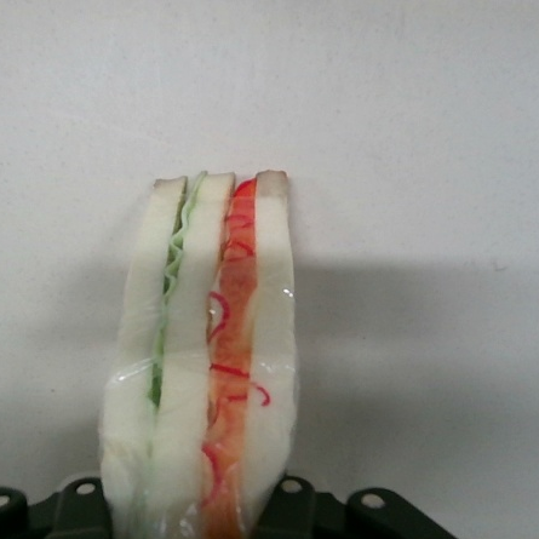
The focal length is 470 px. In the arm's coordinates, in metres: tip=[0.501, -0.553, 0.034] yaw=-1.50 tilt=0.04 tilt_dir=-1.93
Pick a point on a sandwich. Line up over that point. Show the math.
Sandwich: at (205, 365)
Going straight down, the gripper lands at: (210, 410)
Offset right in the picture ≈ 0.001 m
Offset up in the picture ≈ 0.043 m
Picture right, in the arm's axes = (cos(yaw), sin(yaw)) = (cos(-1.50), sin(-1.50)) = (0.071, -0.997)
Picture up, in the arm's axes = (-sin(yaw), cos(yaw)) = (0.997, 0.071)
Move = offset right · picture right + offset up · picture up = 0.001 · (0.071, -0.997) + 0.043 · (0.997, 0.071) = (0.043, 0.002) m
New position = tip + move = (0.501, -0.553) + (0.043, 0.002) = (0.544, -0.551) m
Distance to move = √(0.043² + 0.002²) = 0.043 m
Already lined up (within 0.02 m)? 0.043 ≥ 0.02, so no
